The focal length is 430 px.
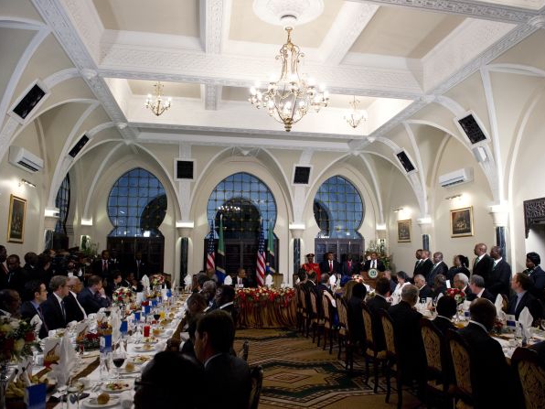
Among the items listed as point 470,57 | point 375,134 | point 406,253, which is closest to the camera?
point 470,57

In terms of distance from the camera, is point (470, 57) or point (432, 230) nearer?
point (470, 57)

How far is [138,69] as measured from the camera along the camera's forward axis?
8243 millimetres

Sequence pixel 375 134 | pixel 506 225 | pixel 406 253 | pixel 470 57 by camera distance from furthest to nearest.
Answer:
pixel 406 253, pixel 375 134, pixel 506 225, pixel 470 57

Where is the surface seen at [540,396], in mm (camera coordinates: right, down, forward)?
(1734, 1241, 2778)

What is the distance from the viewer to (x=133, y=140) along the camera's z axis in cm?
1307

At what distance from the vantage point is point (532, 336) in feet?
15.7

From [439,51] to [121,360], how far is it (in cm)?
831

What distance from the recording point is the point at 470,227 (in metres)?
11.3

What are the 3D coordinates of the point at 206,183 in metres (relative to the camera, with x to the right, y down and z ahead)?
(-2.37, -0.75, 15.47)

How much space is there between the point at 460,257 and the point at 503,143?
8.74 feet

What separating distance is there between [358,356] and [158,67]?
6.54 meters

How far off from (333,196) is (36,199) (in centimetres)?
1006

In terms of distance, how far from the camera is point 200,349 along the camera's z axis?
255 centimetres

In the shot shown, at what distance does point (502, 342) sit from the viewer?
14.9 ft

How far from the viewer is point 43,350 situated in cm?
391

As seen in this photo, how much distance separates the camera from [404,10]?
733cm

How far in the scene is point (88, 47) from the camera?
7.37m

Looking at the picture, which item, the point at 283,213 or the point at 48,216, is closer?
the point at 48,216

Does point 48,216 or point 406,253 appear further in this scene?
point 406,253

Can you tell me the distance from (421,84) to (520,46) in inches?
93.2

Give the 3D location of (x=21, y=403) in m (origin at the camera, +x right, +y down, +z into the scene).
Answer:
(-1.47, 1.17, 2.54)

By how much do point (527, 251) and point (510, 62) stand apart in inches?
158
